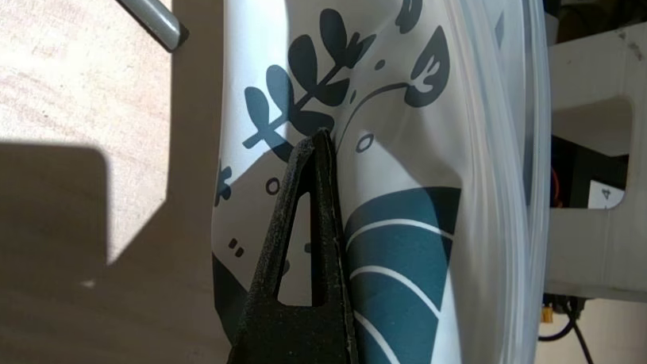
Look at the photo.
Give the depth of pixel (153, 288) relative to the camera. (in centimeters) 18.1
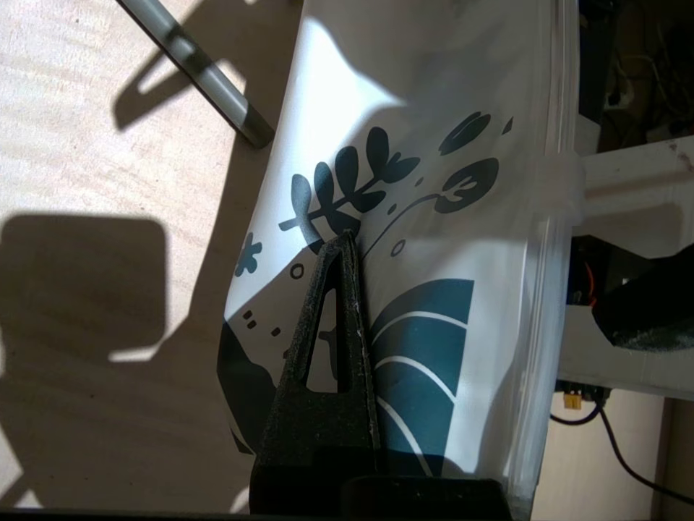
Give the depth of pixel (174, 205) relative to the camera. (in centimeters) 16.6
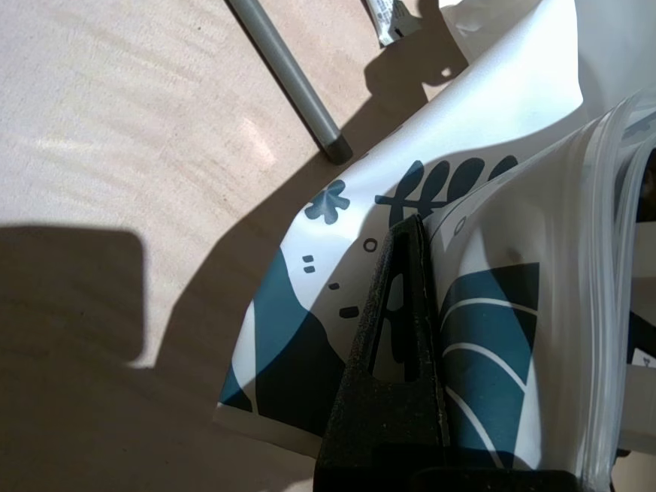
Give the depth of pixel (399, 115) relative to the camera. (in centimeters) 23.0
